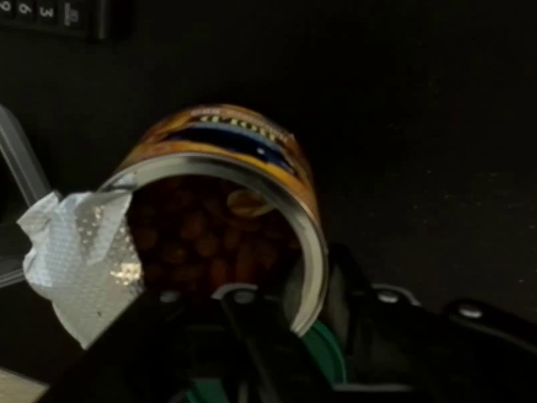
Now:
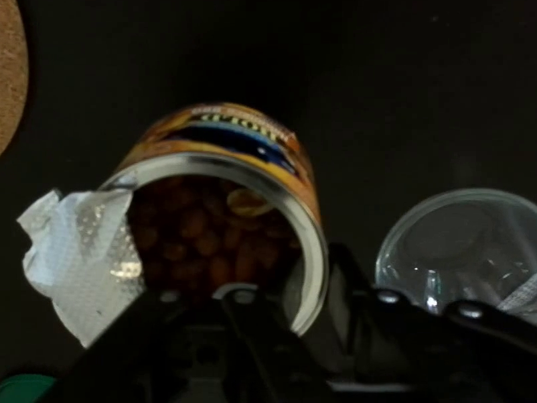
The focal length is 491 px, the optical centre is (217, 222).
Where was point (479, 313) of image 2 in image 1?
on the gripper
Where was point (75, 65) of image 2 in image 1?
out of view
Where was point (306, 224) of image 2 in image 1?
moved
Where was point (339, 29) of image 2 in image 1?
out of view
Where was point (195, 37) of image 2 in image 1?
out of view
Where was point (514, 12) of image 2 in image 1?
out of view
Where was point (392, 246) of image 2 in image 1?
out of view
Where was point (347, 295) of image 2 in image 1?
on the gripper
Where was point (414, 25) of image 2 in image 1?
out of view
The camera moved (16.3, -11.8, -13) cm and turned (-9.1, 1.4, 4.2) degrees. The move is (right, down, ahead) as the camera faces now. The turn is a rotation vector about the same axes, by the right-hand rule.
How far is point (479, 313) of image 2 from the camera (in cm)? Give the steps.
In image 1: it moves with the camera, so can't triangulate
Depth by eye ≈ 11.8 cm
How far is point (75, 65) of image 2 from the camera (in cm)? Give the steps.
In image 1: out of view, so can't triangulate
Depth by eye ≈ 25.4 cm
